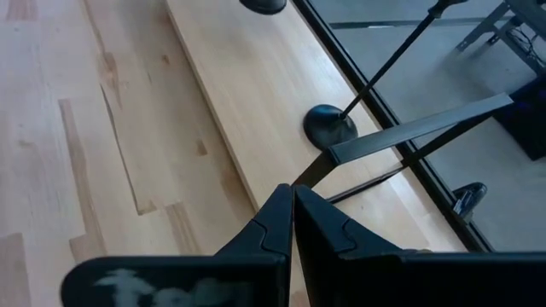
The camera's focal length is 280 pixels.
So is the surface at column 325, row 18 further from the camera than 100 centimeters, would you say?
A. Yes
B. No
A.

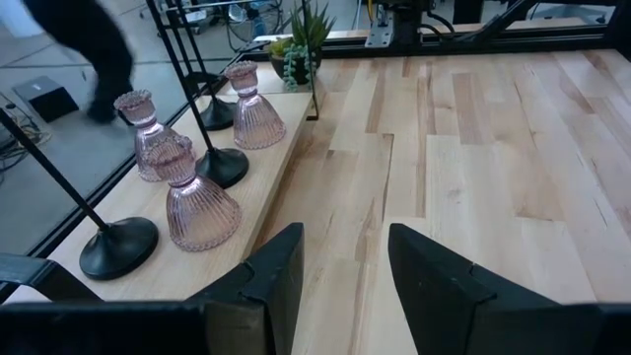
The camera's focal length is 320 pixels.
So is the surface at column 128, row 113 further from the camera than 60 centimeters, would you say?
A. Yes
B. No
B.

